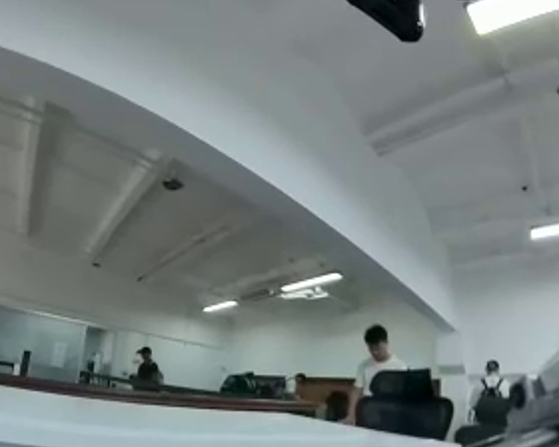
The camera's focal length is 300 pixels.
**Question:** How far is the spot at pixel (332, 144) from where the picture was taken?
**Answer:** I'd estimate 8.3 ft.

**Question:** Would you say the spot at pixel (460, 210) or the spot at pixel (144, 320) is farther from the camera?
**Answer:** Farther: the spot at pixel (144, 320)

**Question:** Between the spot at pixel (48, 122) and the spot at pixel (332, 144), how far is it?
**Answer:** Roughly 10.2 ft in a straight line.

